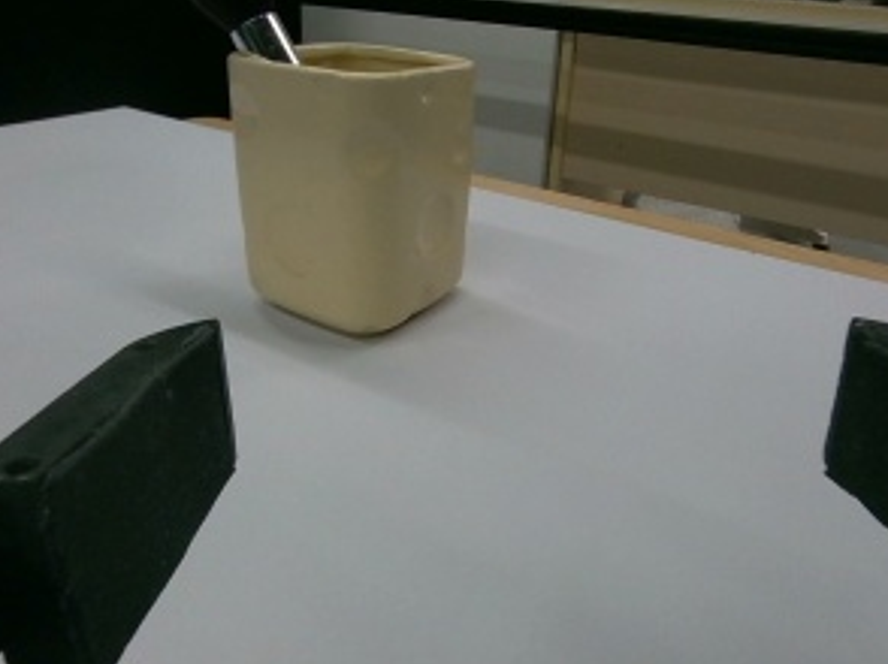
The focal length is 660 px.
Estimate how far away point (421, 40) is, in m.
1.574
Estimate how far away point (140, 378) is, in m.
0.073
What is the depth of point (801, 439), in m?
0.233
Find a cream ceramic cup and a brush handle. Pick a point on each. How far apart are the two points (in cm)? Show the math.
Cream ceramic cup: pixel (351, 119), depth: about 23.1 cm
Brush handle: pixel (258, 37), depth: about 25.1 cm
Gap across the image: about 5.5 cm
Depth gap = 25.1 - 23.1 = 2.0 cm
Distance = sqrt(gap across the image^2 + depth gap^2) = sqrt(5.5^2 + 2.0^2) = 5.9 cm
